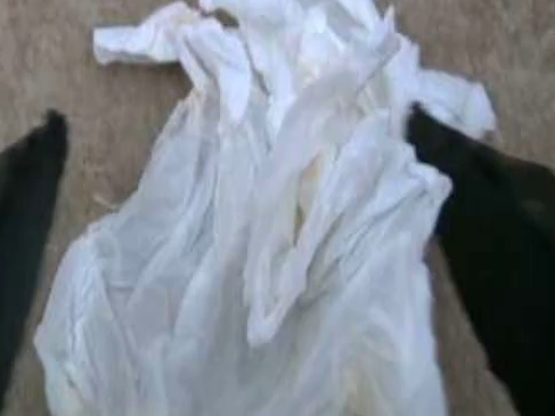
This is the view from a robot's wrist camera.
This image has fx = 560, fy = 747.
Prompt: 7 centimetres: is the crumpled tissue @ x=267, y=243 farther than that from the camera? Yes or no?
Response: Yes.

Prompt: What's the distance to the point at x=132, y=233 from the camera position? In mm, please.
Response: 119 millimetres.

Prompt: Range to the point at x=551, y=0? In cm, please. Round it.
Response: 16 centimetres.

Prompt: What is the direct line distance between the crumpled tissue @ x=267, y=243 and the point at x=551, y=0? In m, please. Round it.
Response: 0.10 metres.

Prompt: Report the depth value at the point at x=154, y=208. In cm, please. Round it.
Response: 12 centimetres.

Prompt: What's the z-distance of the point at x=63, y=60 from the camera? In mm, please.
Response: 144 millimetres.

